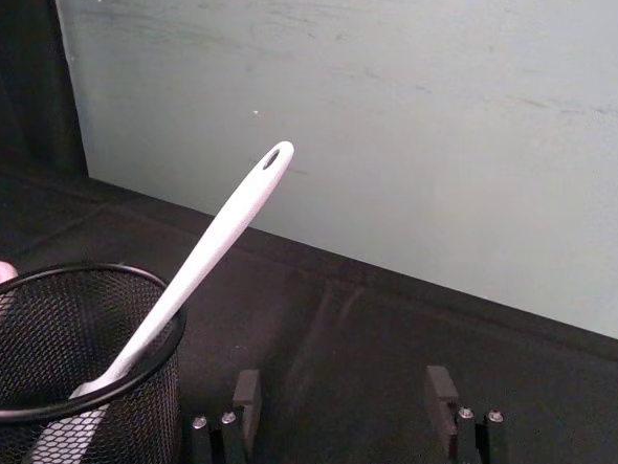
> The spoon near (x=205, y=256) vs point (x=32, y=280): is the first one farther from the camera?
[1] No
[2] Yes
1
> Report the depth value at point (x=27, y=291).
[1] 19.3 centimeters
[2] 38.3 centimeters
1
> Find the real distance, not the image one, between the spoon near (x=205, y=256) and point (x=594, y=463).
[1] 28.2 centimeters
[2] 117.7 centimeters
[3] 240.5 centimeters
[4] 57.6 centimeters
1
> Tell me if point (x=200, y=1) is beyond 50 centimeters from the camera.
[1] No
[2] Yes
2
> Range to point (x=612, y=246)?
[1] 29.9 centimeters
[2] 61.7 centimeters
2
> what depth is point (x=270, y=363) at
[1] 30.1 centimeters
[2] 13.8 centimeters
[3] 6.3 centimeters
1
